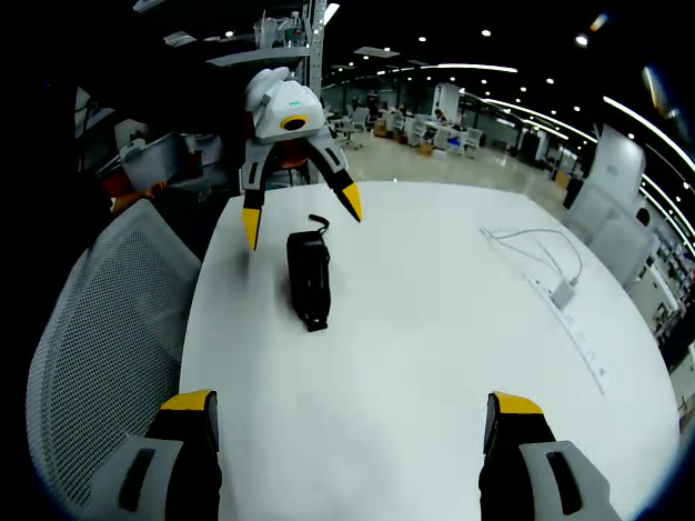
How far is the spot at pixel x=344, y=137 from where the picture was taken?
1: 422.0 cm 2: 918.8 cm
1: 422.0 cm
Given the spot at pixel x=218, y=319 and the spot at pixel x=322, y=460, return the one closer to the camera.
1: the spot at pixel x=322, y=460 2: the spot at pixel x=218, y=319
1: the spot at pixel x=322, y=460
If you measured from the camera, would the spot at pixel x=381, y=82 or the spot at pixel x=348, y=350 be closer?
1: the spot at pixel x=381, y=82 2: the spot at pixel x=348, y=350
2: the spot at pixel x=348, y=350
Can you tell how far the spot at pixel x=154, y=210 is from the camera?
1: 72.6 cm 2: 28.2 cm 3: 45.2 cm 4: 17.6 cm
2: 28.2 cm
What depth does the camera see the spot at pixel x=338, y=426 at?
1: 17.6 cm 2: 5.0 cm 3: 11.6 cm 4: 7.6 cm
1: 17.6 cm
Please estimate how far the spot at pixel x=338, y=426 lies from the spot at pixel x=348, y=350.
1: 18.6 cm 2: 8.5 cm
2: 8.5 cm
Calculate the distance from the spot at pixel x=322, y=460 to the spot at pixel x=381, y=82.
1: 1778.7 cm 2: 1255.3 cm 3: 885.9 cm 4: 625.2 cm
4: 625.2 cm
